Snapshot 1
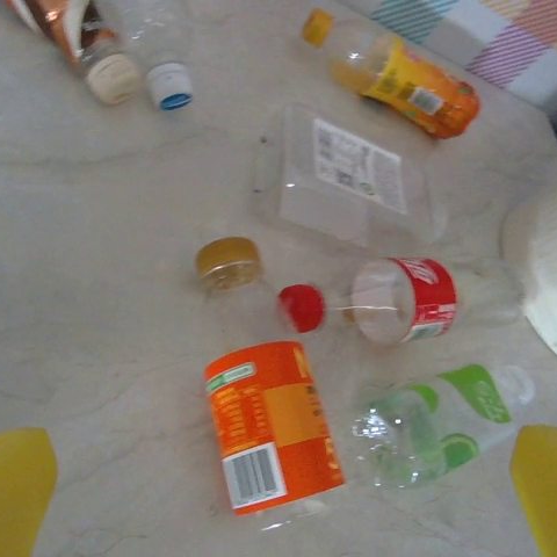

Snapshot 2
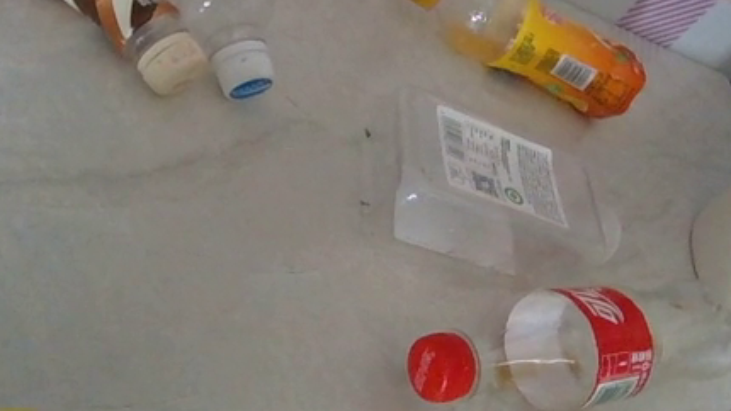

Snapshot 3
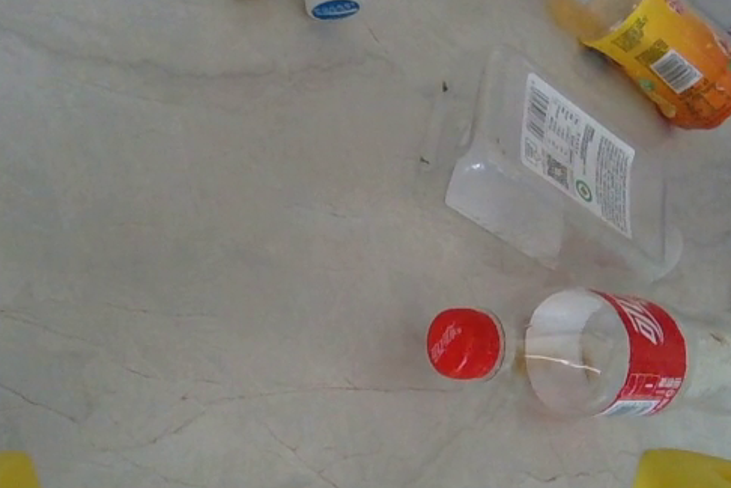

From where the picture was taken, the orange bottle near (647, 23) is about 0.394 m away.
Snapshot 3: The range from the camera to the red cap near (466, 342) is 0.241 m.
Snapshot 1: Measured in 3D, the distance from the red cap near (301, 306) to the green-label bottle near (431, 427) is 0.105 m.
